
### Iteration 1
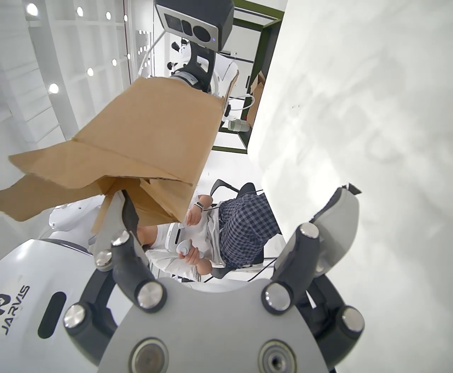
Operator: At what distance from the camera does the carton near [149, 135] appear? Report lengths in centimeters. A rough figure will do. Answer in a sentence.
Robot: The estimated depth of the carton near [149, 135] from the camera is 11 cm.
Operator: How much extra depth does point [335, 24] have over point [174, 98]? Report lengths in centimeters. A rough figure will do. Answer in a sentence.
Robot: Subtracting the depth of point [174, 98] from that of point [335, 24] gives 11 cm.
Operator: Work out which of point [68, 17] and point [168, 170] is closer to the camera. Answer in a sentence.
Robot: Between point [68, 17] and point [168, 170], the one more in the foreground is point [168, 170].
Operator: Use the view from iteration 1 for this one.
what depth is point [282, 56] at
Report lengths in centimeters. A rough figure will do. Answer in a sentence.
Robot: Point [282, 56] is at a depth of 42 cm.
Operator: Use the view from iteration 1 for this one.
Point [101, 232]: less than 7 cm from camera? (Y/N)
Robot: N

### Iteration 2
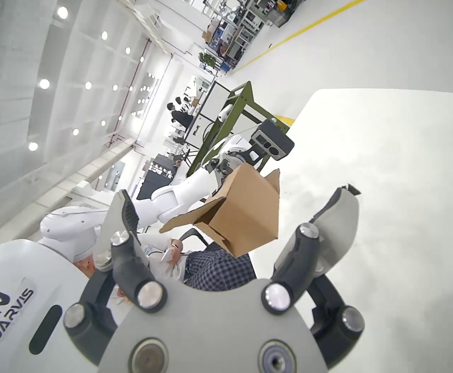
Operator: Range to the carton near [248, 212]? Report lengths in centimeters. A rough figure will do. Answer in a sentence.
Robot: The scene depth at the carton near [248, 212] is 21 cm.
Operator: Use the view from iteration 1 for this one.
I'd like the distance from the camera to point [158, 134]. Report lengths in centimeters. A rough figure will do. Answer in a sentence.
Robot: Seen from the camera, point [158, 134] lies at a depth of 12 cm.
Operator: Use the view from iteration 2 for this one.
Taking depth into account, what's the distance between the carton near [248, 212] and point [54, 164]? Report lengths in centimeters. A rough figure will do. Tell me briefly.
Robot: Straight-line distance, the carton near [248, 212] to point [54, 164]: 621 cm.
